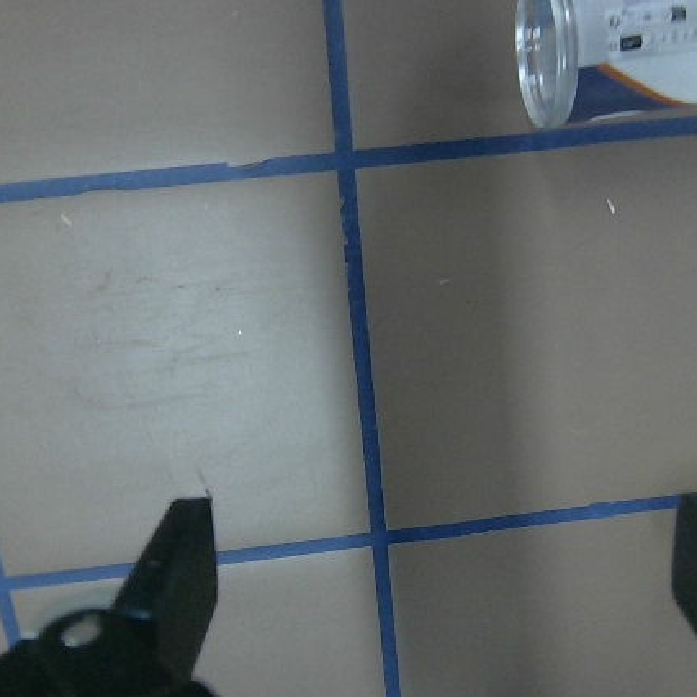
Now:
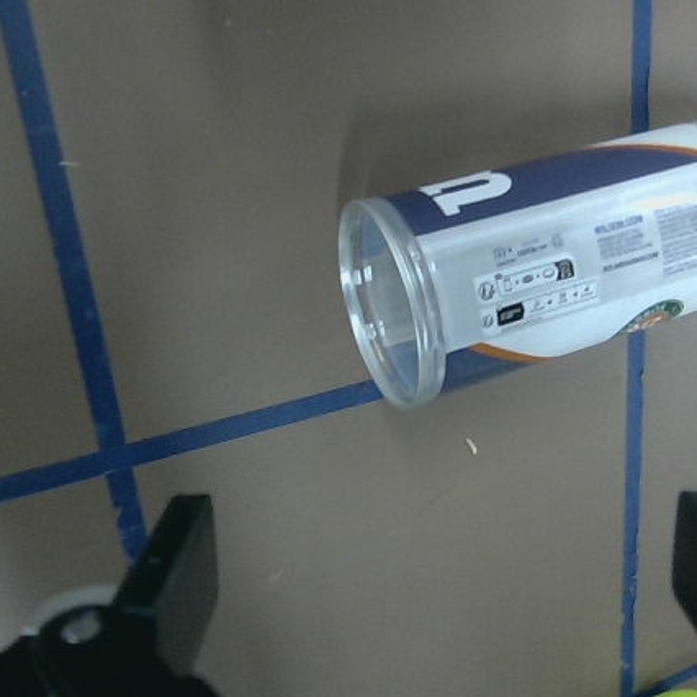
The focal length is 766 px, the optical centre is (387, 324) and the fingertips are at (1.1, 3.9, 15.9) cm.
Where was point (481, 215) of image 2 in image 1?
out of view
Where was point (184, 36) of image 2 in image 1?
out of view
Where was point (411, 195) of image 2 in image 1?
out of view
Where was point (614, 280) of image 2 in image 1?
out of view
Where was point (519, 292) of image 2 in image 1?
[640, 27]
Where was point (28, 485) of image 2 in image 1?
[288, 167]
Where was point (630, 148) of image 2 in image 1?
out of view
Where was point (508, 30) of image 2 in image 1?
out of view
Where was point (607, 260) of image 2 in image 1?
out of view
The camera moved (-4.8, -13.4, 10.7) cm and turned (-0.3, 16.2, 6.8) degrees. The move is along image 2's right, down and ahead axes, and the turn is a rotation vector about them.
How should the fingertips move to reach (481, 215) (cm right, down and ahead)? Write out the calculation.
In image 1: out of view, so can't triangulate
Depth: about 25.6 cm
Right of the camera = (x - centre x) * depth / focal length = (481 - 387) * 25.6 / 766 = 3.1 cm
Down from the camera = (y - centre y) * depth / focal length = (215 - 324) * 25.6 / 766 = -3.6 cm
Offset = (right, down, depth) - fingertips = (3.1, -3.6, 25.6) - (1.1, 3.9, 15.9) = (2.0, -7.5, 9.7) cm
If I closed now, would that point be between the fingertips? no
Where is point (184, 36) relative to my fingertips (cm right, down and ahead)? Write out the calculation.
In image 1: out of view, so can't triangulate
Depth: about 26.1 cm
Right of the camera = (x - centre x) * depth / focal length = (184 - 387) * 26.1 / 766 = -6.9 cm
Down from the camera = (y - centre y) * depth / focal length = (36 - 324) * 26.1 / 766 = -9.8 cm
Offset = (right, down, depth) - fingertips = (-6.9, -9.8, 26.1) - (1.1, 3.9, 15.9) = (-8.0, -13.7, 10.2) cm
If I closed now, would that point be between the fingertips? no
